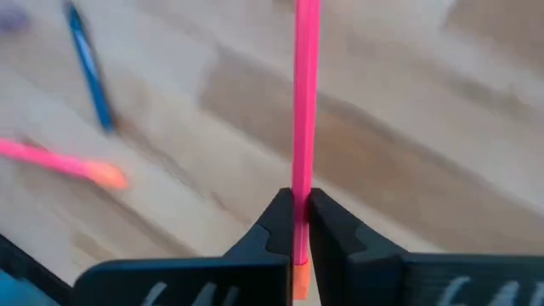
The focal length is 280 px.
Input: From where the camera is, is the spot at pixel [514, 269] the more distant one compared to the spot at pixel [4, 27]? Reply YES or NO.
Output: NO.
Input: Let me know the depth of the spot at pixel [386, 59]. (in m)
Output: 0.145
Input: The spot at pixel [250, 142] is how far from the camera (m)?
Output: 0.170
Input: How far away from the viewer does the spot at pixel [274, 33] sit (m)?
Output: 0.156
